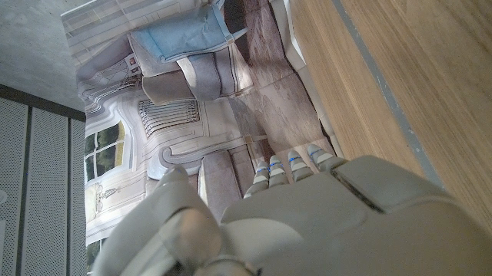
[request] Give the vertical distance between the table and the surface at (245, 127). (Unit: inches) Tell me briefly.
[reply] It's 9.5 inches up.
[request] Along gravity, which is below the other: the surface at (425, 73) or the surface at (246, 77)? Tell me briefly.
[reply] It's the surface at (425, 73).
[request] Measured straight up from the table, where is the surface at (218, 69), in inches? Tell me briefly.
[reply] It's 11.1 inches up.
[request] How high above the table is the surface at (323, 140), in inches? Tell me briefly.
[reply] It's 1.4 inches up.
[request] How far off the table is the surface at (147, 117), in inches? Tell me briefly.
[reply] It's 20.4 inches up.
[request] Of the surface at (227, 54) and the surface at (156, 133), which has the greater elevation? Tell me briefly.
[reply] The surface at (156, 133) is higher.
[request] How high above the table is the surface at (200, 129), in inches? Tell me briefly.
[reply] It's 14.3 inches up.
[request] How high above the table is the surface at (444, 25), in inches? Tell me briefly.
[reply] Its height is 0.0 inches.
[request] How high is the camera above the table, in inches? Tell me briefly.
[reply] The camera is at 6.5 inches.
